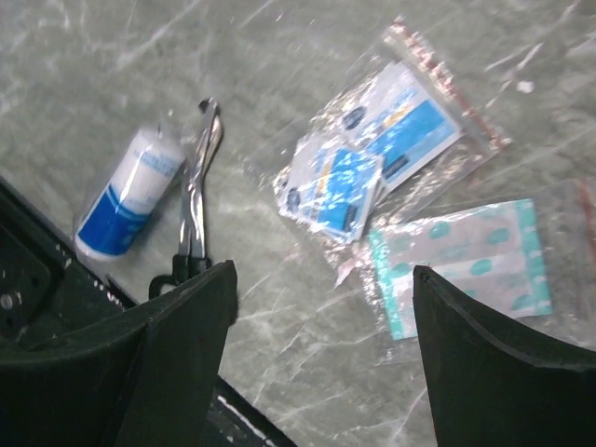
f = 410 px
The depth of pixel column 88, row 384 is 6.6 cm.
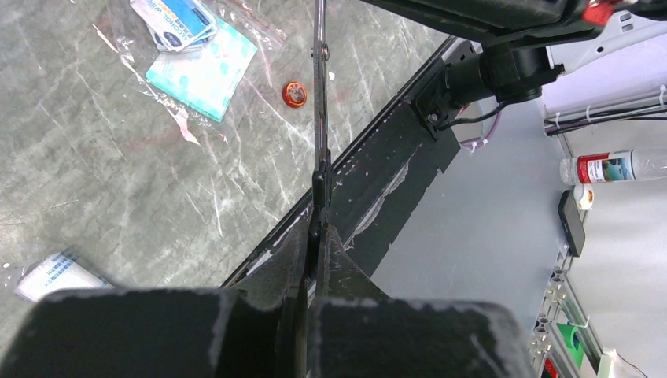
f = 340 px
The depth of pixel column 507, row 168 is 61.2 cm.
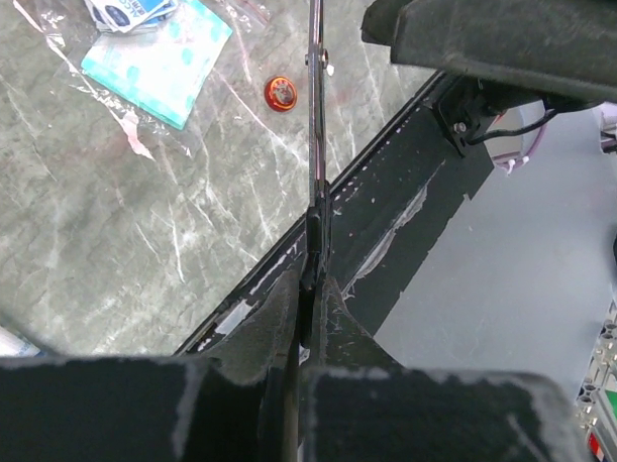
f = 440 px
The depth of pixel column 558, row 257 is 59.7 cm.
